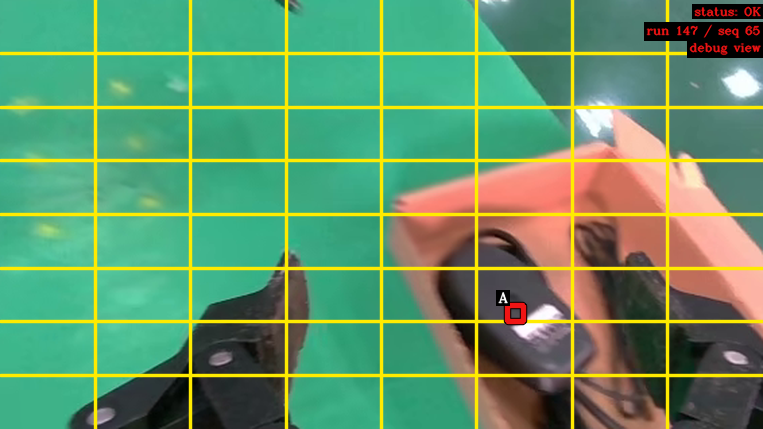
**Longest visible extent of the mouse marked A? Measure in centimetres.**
10.1

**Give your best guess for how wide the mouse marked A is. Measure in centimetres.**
5.6

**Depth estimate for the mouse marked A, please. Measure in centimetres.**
33.6

